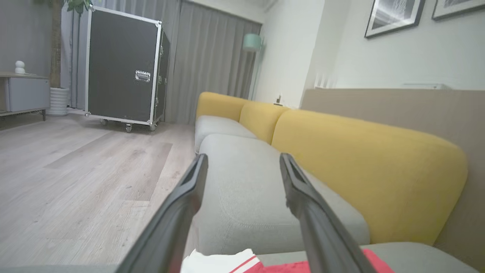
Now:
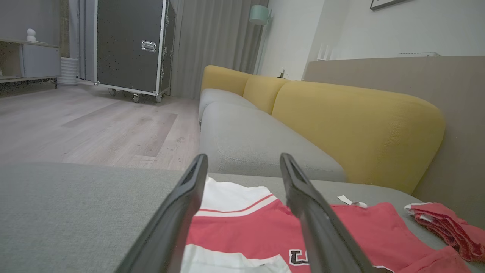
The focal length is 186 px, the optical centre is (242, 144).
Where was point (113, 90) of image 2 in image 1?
[105, 120]
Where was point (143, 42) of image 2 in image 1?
[137, 72]
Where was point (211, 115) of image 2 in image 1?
[210, 152]
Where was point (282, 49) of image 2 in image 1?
[277, 75]
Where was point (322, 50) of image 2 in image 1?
[319, 78]
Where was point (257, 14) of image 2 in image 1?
[250, 42]
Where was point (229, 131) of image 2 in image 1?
[233, 178]
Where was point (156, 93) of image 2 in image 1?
[150, 122]
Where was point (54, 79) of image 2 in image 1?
[43, 110]
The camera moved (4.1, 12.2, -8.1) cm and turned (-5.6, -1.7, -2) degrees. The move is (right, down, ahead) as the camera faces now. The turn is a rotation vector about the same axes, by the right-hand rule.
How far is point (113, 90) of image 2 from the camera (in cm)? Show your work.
In image 1: (105, 120)
Lens distortion: small
With the camera's turn undone = (105, 120) rotated by (5.6, 1.7, 2) degrees = (112, 97)
Disparity in y = 97 - 90 = 7 px, too small to triangulate
Depth by eye ~ 243.6 cm
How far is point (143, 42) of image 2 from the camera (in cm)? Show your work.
In image 1: (137, 72)
Lens distortion: small
With the camera's turn undone = (137, 72) rotated by (5.6, 1.7, 2) degrees = (143, 48)
Disparity in y = 48 - 42 = 6 px, too small to triangulate
Depth by eye ~ 210.4 cm
